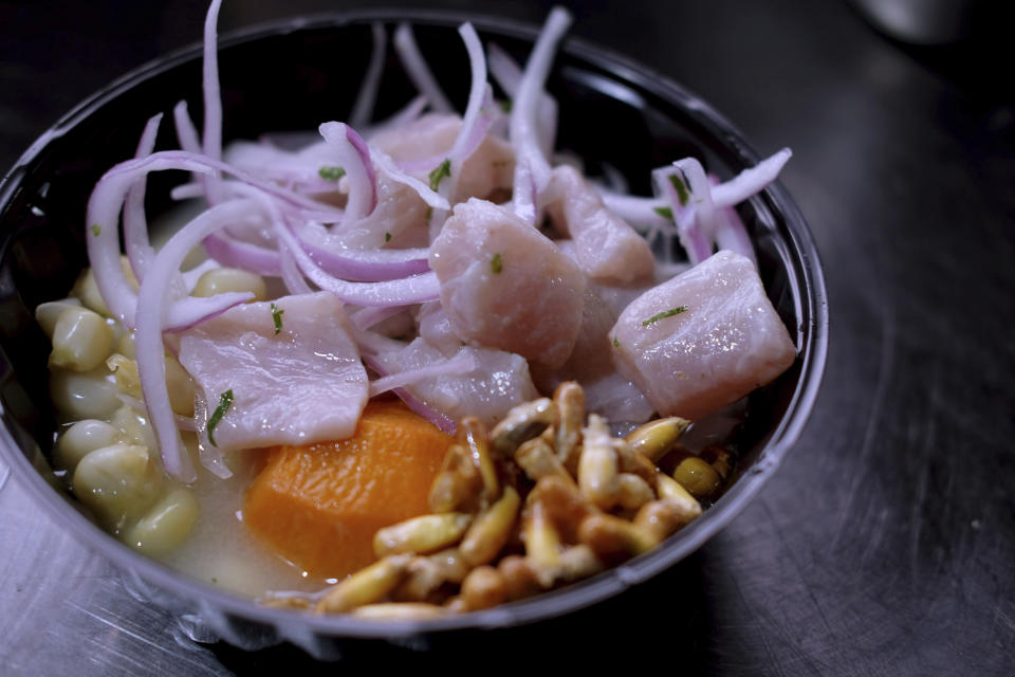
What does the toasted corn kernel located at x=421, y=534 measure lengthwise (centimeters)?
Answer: about 1.5 centimeters
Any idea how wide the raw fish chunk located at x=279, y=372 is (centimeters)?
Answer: about 2.5 centimeters
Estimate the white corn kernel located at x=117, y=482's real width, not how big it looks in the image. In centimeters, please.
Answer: about 1.4 centimeters
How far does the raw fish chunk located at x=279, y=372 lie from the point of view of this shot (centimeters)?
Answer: about 22.6 centimeters
